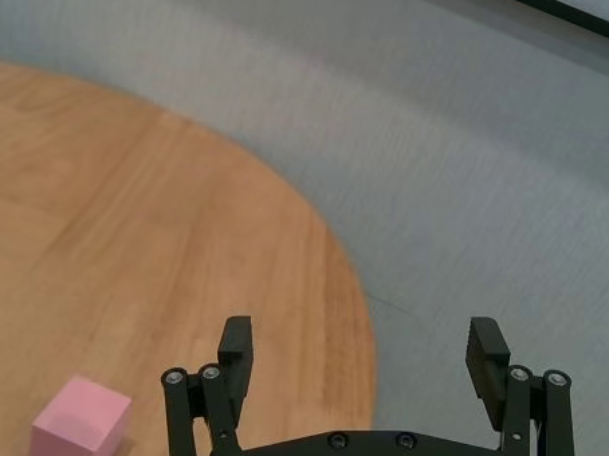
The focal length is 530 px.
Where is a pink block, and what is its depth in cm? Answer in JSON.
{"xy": [77, 433], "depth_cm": 22.4}
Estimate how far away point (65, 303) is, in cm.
31.9
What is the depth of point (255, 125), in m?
0.578
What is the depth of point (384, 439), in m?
0.109
